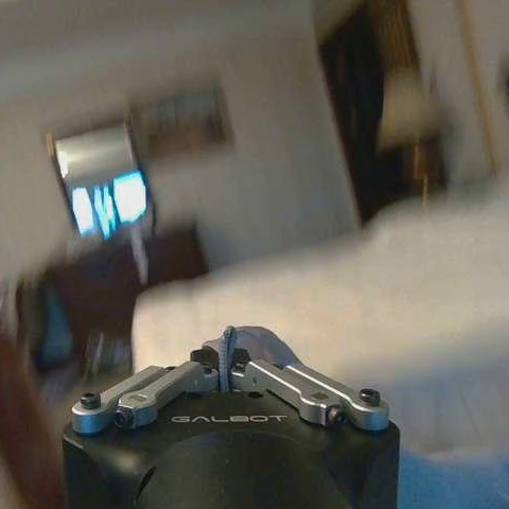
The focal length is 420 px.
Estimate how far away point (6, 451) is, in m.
0.604
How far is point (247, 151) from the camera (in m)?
3.754
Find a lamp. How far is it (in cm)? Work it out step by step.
Position in the image: (409, 122)
Opposite edges: (379, 137), (438, 133)
Size in pixels = √((438 − 379)² + (137 − 133)²) = 59 px
True size ≈ 37.3 cm
Distance = focal length × true size ÷ size in pixels = 420 × 37.3 ÷ 59 = 265.5 cm
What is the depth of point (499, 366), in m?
0.595
